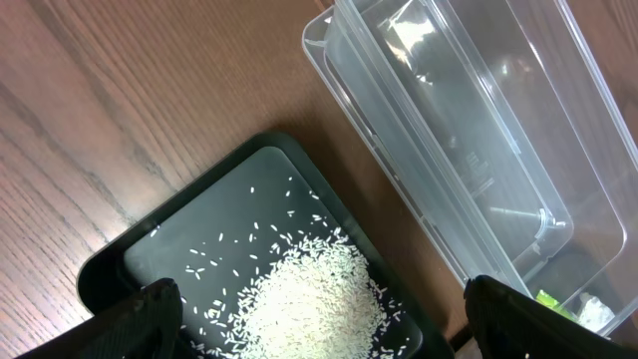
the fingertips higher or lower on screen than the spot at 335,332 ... higher
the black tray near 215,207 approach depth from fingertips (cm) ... 16.8
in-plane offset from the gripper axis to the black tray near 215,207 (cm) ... 9.0 left and 7.1 down
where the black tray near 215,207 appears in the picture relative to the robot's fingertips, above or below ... above
